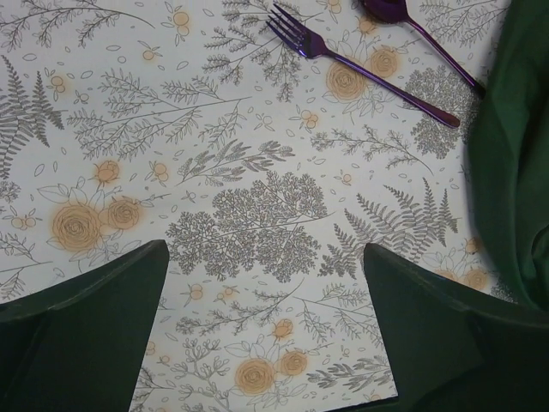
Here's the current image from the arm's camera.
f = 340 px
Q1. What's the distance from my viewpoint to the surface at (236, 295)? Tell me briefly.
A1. Roughly 324 millimeters from the viewpoint.

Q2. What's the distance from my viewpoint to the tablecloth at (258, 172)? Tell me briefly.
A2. Roughly 314 millimeters from the viewpoint.

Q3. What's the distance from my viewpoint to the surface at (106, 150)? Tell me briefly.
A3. Roughly 292 millimeters from the viewpoint.

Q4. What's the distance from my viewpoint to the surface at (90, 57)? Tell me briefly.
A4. Roughly 281 millimeters from the viewpoint.

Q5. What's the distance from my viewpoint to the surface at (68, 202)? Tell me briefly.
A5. Roughly 292 millimeters from the viewpoint.

